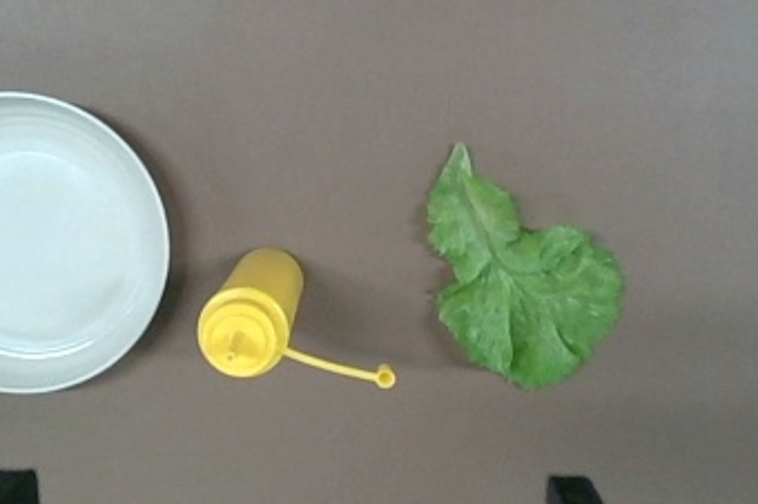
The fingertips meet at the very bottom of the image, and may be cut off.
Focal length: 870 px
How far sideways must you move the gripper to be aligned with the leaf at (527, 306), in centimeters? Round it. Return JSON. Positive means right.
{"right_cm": 13}
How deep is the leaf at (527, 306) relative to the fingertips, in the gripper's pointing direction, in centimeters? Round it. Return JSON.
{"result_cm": 40}
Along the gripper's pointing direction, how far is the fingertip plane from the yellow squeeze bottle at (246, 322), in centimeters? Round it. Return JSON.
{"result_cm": 26}
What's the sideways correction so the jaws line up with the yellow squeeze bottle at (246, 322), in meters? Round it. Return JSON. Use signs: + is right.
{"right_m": -0.04}
